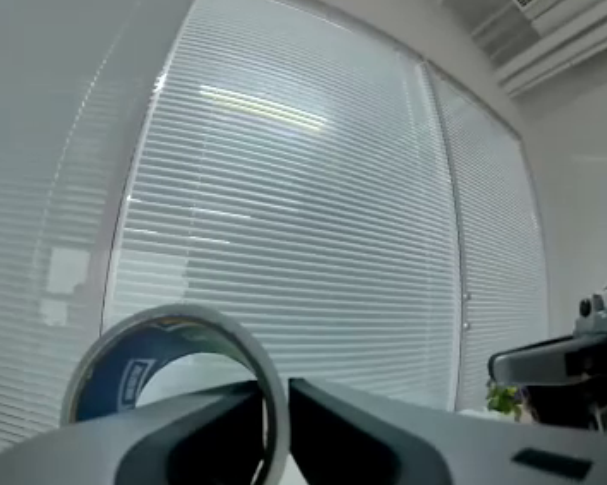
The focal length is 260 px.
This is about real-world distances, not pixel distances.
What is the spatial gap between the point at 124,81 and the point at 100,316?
0.466 m

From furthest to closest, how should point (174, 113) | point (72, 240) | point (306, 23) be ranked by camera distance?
point (306, 23) → point (174, 113) → point (72, 240)

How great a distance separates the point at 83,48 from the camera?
367 millimetres

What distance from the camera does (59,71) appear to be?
34.0 cm

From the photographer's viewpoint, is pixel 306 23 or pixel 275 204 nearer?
pixel 275 204

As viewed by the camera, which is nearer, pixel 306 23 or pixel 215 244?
pixel 215 244

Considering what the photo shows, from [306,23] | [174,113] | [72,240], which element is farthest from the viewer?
[306,23]

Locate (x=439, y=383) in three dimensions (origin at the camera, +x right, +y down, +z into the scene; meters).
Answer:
(0.404, 0.397, 0.653)

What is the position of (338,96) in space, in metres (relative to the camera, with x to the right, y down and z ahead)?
(0.100, -0.391, 0.651)

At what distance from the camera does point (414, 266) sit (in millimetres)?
666

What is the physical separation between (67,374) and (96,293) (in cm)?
15.2

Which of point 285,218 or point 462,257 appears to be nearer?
point 285,218

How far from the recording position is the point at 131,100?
0.413 meters

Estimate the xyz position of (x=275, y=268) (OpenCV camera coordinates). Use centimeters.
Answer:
(-5.5, 5.0, 50.1)

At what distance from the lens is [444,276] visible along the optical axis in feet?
2.360

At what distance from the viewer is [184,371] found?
1.242ft

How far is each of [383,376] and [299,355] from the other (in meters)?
0.235

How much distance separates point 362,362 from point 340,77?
74.5cm

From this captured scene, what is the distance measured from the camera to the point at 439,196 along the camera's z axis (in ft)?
2.518

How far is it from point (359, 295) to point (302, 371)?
20.7 centimetres

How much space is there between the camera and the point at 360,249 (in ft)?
1.952

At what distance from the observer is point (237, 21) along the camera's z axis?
0.556 meters

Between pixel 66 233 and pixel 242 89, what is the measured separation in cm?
46.7
